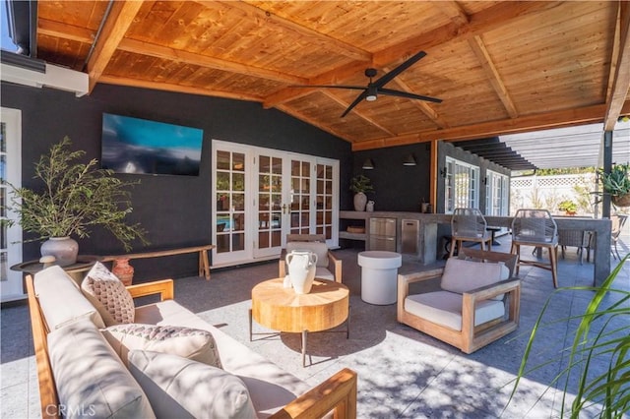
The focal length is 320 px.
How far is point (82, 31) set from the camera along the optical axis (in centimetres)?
312

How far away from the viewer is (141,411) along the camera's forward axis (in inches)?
33.1

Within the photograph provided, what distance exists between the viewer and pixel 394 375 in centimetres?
226

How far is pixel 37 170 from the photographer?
3.40 m

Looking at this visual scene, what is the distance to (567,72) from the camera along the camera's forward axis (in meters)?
4.08

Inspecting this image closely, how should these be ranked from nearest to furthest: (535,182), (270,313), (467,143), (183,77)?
1. (270,313)
2. (183,77)
3. (467,143)
4. (535,182)

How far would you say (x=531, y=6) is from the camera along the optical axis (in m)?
2.82

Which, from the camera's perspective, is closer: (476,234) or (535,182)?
(476,234)

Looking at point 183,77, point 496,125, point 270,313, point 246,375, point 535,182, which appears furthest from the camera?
point 535,182

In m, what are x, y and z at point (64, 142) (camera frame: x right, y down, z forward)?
(-2.80, -0.75, 3.54)

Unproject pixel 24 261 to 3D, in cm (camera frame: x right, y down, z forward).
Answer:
(-337, 60, 368)

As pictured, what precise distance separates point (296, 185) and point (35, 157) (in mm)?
4119

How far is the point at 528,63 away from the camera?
13.3 ft

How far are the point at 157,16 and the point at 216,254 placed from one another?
136 inches

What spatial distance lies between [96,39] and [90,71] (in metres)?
0.66

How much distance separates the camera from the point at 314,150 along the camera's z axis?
6.95 metres

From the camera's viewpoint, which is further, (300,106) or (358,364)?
(300,106)

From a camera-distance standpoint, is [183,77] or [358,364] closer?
[358,364]

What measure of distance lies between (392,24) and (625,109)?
12.5 feet

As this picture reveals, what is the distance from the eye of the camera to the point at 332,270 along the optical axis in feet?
13.5

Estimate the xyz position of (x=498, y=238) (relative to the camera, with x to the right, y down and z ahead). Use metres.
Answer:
(5.72, 0.90, 9.89)

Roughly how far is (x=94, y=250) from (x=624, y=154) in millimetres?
10525

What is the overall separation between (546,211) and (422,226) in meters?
1.99
